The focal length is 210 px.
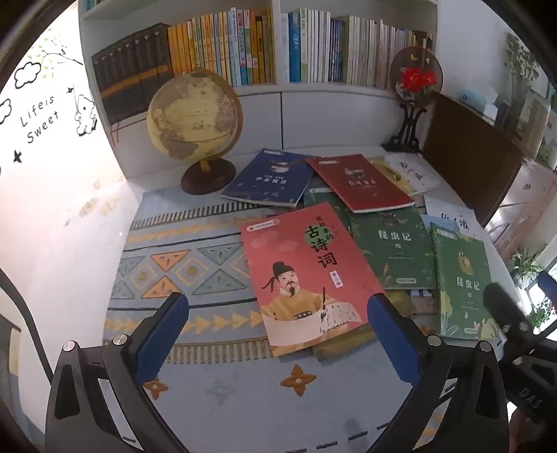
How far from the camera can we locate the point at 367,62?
42.1 cm

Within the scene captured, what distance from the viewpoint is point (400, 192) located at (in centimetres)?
40.1

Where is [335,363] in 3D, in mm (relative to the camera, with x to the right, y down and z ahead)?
(75, 167, 228)

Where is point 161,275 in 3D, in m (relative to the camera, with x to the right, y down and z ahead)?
(-0.195, 0.073, 0.321)

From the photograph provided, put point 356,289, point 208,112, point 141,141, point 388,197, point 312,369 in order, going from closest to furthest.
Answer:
point 312,369 < point 356,289 < point 208,112 < point 388,197 < point 141,141

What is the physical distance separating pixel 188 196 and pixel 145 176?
21.9 centimetres

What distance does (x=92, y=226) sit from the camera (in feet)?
1.357

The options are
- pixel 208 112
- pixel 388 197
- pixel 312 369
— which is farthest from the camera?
pixel 388 197

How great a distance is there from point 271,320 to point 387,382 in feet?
0.600

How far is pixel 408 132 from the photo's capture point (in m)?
0.530

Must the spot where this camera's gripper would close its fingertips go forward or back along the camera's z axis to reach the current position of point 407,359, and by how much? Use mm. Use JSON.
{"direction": "back", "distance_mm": 71}

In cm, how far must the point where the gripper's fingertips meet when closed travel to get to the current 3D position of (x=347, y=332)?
17.6

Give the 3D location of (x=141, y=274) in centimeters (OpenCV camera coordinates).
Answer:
(-23.8, 7.6, 32.1)

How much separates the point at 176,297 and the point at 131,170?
0.610 metres

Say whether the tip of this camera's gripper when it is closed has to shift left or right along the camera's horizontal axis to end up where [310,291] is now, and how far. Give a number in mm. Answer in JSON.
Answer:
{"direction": "right", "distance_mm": 46}

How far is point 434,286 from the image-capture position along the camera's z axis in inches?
10.39

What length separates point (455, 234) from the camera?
32.5 cm

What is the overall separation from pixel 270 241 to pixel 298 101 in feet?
1.238

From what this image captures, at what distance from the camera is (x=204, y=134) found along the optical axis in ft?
1.081

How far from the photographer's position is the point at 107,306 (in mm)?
277

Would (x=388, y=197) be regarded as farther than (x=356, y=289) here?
Yes

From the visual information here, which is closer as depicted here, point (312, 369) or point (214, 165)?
point (312, 369)

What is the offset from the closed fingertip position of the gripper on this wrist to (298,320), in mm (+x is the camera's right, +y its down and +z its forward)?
(29, 78, 125)

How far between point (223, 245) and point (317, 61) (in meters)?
0.516

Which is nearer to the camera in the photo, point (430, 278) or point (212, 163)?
point (430, 278)

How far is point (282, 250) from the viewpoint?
0.327 metres

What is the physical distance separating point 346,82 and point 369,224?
1.400 ft
